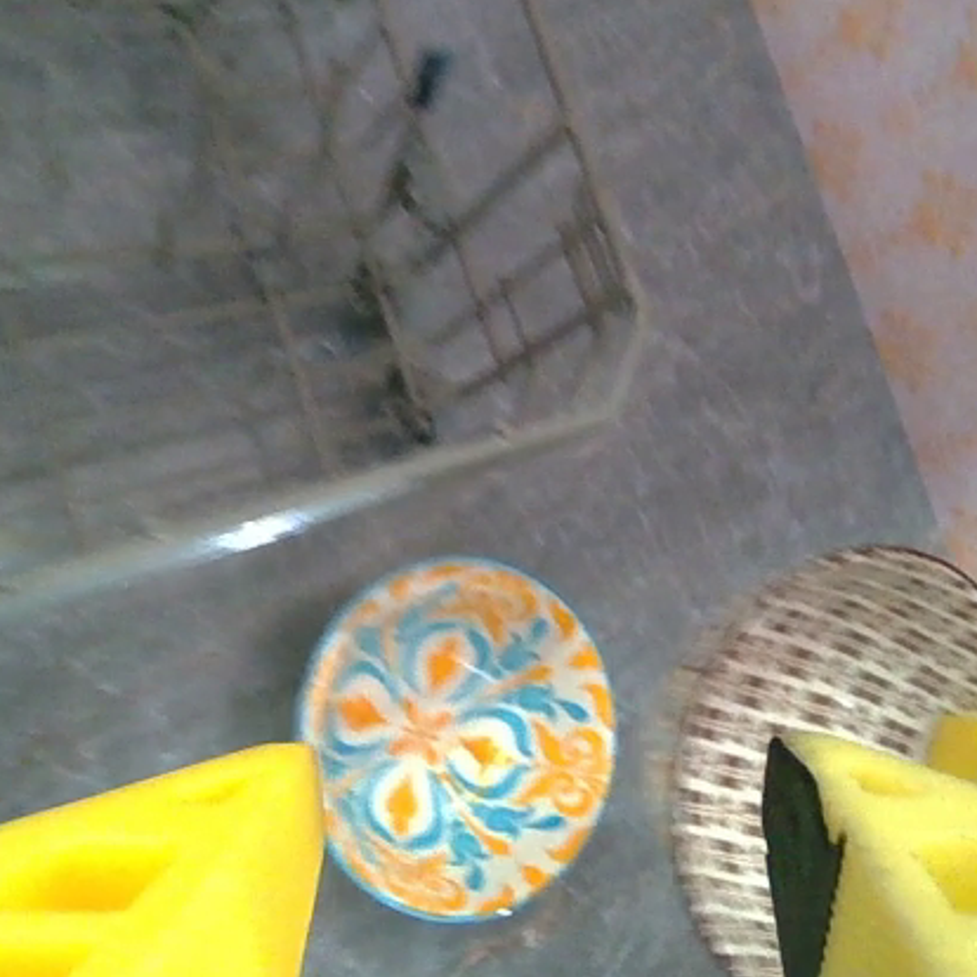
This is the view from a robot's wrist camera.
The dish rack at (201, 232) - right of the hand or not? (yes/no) no
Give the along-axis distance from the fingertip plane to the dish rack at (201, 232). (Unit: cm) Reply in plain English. Along where the gripper points, the separation between its tips and the dish rack at (201, 232) is 30.4 cm.
